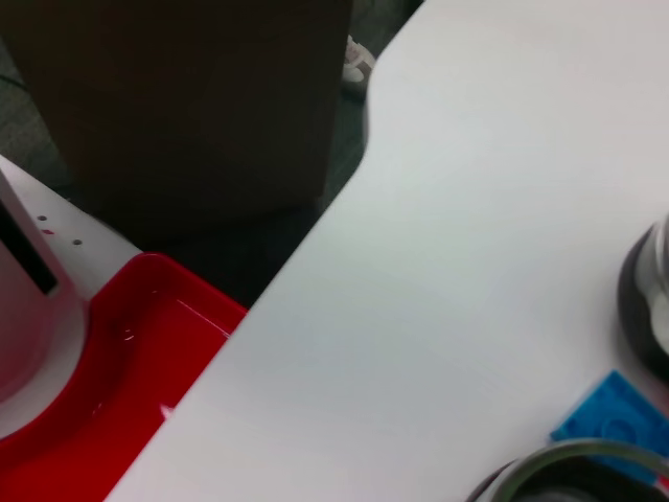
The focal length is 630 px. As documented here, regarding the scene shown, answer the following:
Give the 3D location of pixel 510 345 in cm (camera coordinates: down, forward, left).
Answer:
(3.3, 23.2, -6.2)

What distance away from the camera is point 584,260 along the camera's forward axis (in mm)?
249

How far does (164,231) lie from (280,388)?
729 millimetres

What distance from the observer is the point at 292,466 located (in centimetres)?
20.8

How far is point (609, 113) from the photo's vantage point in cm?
28.4

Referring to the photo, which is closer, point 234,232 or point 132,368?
point 132,368

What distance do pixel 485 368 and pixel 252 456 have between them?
87 millimetres

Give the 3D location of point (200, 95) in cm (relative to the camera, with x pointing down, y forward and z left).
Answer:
(-17.9, 71.7, 15.9)

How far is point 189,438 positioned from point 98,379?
46.9cm

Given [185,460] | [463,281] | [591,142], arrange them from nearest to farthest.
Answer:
1. [185,460]
2. [463,281]
3. [591,142]

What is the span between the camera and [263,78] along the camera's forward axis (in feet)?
2.411

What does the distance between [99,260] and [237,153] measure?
0.730 ft

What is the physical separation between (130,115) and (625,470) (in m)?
0.636

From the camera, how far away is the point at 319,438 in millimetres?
213

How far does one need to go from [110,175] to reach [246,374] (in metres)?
0.621

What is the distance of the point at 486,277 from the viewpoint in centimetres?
24.4

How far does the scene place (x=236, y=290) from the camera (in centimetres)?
93.8

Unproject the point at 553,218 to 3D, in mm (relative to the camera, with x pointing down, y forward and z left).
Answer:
(-15, 257, -86)

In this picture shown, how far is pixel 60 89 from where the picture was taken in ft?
2.108

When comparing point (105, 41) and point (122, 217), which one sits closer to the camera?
point (105, 41)

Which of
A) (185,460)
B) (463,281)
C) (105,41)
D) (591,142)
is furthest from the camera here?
(105,41)

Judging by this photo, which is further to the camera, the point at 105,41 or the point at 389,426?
the point at 105,41

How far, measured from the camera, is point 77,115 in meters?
0.677
